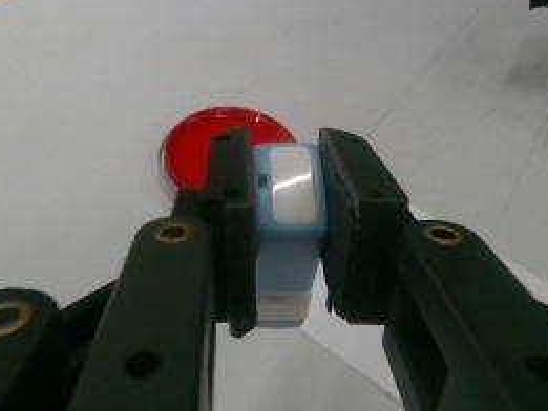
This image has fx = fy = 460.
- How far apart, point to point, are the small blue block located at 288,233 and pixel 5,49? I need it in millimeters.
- My estimate is 300 mm.
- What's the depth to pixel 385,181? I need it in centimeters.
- I'd estimate 9.2 cm.
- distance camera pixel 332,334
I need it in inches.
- I'd say 8.1 in.
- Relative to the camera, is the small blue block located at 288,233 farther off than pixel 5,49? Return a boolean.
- false
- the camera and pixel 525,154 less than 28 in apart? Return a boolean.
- true
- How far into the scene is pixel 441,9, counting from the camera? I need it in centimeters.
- Somewhere near 42.3 cm.
